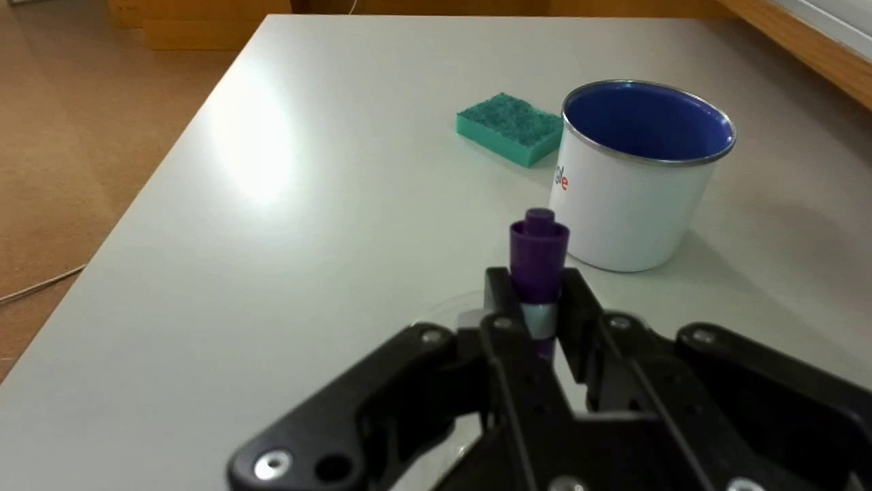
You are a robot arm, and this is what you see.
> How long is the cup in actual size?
5.1 inches.
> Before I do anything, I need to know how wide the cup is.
3.4 inches.
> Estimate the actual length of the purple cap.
1.2 inches.
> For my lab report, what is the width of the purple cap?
0.7 inches.
